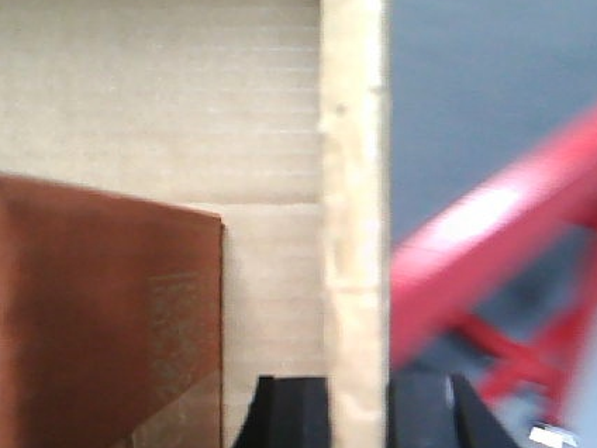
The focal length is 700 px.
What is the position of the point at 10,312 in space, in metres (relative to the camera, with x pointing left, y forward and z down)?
(0.042, 0.107, 0.013)

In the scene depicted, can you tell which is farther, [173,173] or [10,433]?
[173,173]

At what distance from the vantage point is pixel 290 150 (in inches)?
10.49

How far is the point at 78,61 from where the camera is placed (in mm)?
279

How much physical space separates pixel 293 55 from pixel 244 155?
1.68 inches

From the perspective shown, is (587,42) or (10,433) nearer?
(10,433)

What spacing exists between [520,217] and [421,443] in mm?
520

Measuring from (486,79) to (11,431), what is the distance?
73.7cm

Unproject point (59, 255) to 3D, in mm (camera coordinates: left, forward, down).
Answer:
(40, 121, 5)

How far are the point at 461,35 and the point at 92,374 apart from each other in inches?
30.68

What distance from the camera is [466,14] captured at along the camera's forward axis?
33.72 inches

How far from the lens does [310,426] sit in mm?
93

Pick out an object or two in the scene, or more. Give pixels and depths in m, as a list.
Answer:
- carton (90, 344): 0.134 m

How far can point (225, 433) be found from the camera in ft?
0.816

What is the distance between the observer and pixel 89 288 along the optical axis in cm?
13.3

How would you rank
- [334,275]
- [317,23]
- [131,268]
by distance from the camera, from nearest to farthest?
[334,275]
[131,268]
[317,23]

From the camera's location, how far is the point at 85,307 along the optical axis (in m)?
0.131

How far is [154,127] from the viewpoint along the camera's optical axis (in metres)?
0.275
